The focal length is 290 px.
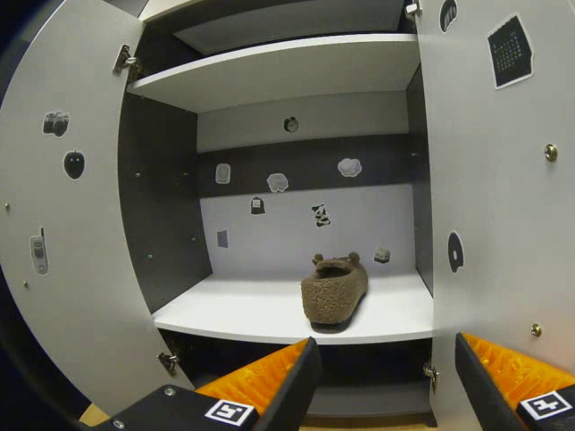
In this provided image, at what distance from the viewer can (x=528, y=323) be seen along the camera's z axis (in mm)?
101

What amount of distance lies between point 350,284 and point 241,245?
1.169 ft

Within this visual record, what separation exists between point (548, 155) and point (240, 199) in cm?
63.9

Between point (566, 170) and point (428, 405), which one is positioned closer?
point (566, 170)

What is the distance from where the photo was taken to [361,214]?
61.7cm

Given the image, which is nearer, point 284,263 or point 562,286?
point 562,286

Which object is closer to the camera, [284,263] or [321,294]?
[321,294]

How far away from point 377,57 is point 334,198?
351mm

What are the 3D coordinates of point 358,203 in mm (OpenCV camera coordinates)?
(156, -29, 614)

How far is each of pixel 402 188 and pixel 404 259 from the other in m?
0.186

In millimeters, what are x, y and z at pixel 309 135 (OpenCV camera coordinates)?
(42, -204, 621)

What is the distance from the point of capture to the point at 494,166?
0.457ft

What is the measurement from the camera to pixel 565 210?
0.241ft

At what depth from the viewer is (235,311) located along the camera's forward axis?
49.3cm

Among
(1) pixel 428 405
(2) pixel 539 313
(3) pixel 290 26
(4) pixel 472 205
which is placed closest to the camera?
(2) pixel 539 313

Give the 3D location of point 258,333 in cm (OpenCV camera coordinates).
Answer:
(-5.6, 20.1, 40.6)

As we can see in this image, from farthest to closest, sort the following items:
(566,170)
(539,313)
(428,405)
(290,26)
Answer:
(290,26) → (428,405) → (539,313) → (566,170)

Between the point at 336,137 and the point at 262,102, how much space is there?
0.207 meters

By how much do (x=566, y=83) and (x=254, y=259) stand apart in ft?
2.255

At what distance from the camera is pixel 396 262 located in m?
0.611

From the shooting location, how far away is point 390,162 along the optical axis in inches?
22.98

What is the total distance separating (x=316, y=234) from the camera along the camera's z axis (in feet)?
2.127

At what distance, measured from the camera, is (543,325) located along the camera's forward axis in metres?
0.087
